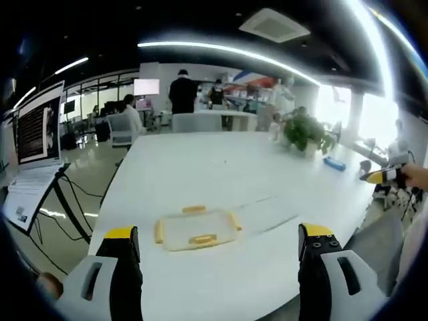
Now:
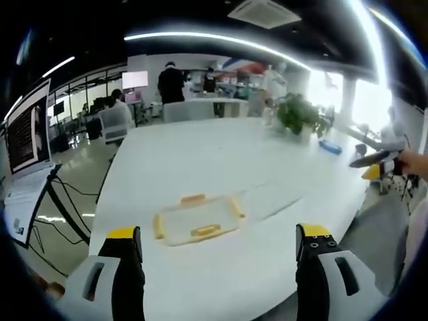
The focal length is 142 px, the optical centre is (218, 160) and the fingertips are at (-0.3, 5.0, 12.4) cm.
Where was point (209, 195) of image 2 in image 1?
[210, 207]
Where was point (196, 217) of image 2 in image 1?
[195, 226]
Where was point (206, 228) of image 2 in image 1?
[204, 237]
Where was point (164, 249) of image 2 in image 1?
[162, 254]
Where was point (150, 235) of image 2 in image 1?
[151, 239]
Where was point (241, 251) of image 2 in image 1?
[236, 261]
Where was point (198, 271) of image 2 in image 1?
[193, 277]
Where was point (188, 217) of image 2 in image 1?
[188, 225]
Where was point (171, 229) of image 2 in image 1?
[170, 235]
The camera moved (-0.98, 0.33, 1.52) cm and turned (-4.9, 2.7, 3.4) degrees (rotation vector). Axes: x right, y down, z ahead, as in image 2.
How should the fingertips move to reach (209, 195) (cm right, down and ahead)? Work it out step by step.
Same point in image 1: (210, 207)
Lens distortion: small
Corrected for the turn = (210, 207) rotated by (4.9, -2.7, -3.4) degrees = (206, 195)
Shift in x = 206 − 209 = -3 px, too small to triangulate
Depth by eye ≈ 37.9 cm
Right of the camera ≈ -2.4 cm
Down from the camera ≈ 9.6 cm
From the fingertips = (right, down, depth) − fingertips = (-2.4, 9.6, 37.9) − (-0.3, 5.0, 12.4) = (-2.1, 4.6, 25.5) cm
Between the fingers? no
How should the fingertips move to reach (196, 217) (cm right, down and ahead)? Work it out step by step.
Same point in image 1: (195, 226)
Lens distortion: small
Corrected for the turn = (195, 226) rotated by (4.9, -2.7, -3.4) degrees = (193, 214)
Shift in x = 193 − 196 = -3 px, too small to triangulate
Depth by eye ≈ 30.9 cm
Right of the camera ≈ -5.1 cm
Down from the camera ≈ 13.3 cm
From the fingertips = (right, down, depth) − fingertips = (-5.1, 13.3, 30.9) − (-0.3, 5.0, 12.4) = (-4.8, 8.3, 18.5) cm
Between the fingers? no
